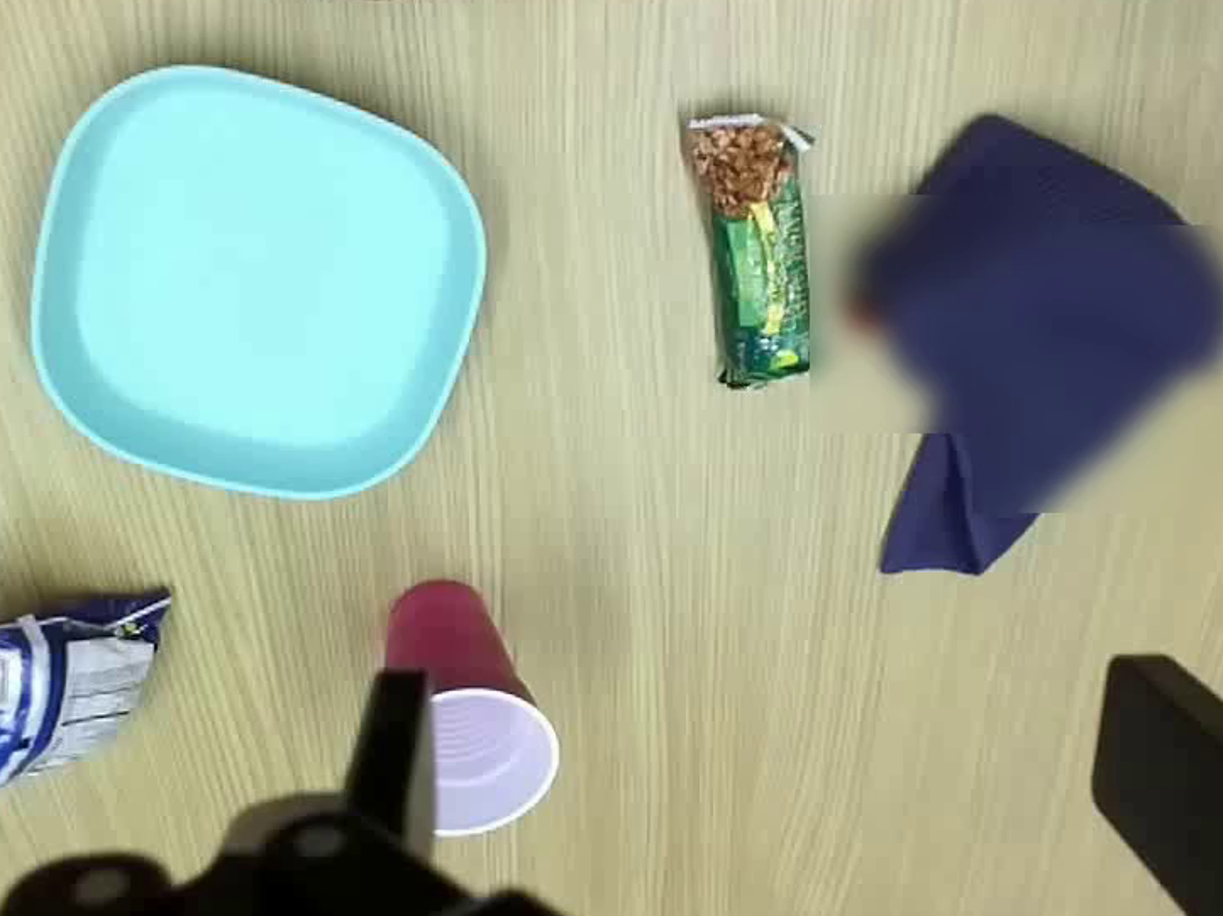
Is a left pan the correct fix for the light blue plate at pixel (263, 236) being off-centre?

Yes.

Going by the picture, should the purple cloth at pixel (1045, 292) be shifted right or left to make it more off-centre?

Right.

